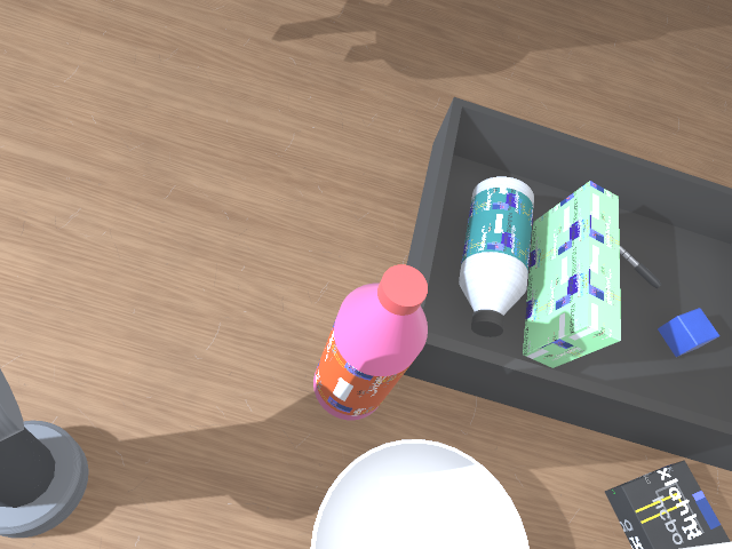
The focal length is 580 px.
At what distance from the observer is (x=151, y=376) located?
0.495 meters

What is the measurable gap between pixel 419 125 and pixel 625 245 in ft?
0.927

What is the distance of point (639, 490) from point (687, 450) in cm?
7.8

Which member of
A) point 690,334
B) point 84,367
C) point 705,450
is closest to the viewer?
point 84,367

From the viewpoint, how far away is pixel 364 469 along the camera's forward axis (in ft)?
1.514

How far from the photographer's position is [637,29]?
36.15 inches

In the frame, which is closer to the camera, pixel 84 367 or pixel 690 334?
pixel 84 367

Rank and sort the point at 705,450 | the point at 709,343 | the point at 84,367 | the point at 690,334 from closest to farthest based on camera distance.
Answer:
the point at 84,367 → the point at 705,450 → the point at 690,334 → the point at 709,343

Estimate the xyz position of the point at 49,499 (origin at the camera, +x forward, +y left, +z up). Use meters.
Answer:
(0.404, 0.220, -0.156)

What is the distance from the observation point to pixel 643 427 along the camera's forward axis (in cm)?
52.5

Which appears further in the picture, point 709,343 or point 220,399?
point 709,343

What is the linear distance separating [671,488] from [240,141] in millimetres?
544

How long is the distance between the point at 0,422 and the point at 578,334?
43.3cm

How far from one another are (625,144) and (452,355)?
46.3cm

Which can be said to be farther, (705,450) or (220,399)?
(705,450)

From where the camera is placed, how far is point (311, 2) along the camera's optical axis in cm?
78.2

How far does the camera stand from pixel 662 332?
0.622m

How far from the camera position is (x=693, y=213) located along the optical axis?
2.260 ft

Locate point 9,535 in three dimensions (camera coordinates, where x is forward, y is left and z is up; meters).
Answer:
(0.402, 0.247, -0.181)

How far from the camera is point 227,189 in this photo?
605 mm

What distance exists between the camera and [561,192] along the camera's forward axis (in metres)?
0.700

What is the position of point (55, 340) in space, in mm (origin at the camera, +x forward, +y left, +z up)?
(493, 264, -56)

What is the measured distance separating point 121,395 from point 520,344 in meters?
0.374
